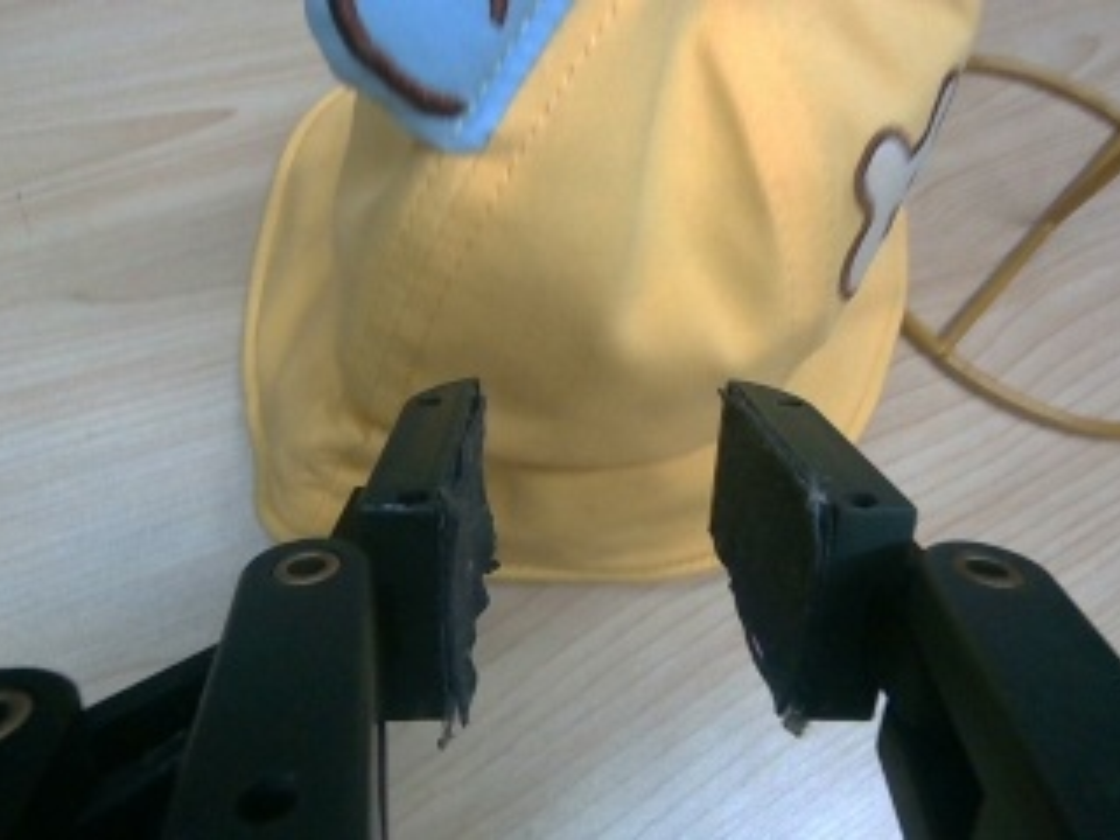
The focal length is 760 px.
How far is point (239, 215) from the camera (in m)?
0.216
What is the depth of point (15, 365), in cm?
18.8
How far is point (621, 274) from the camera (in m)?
0.125
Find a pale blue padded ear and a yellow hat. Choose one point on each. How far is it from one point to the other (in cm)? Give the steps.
Pale blue padded ear: pixel (435, 57), depth ≈ 10.5 cm
Yellow hat: pixel (638, 257), depth ≈ 12.8 cm
Difference in the image plane ≈ 3.9 cm
Depth difference = 12.8 - 10.5 = 2.3 cm
Total distance = √(difference in the image plane² + depth difference²) = √(3.9² + 2.3²) = 4.5 cm
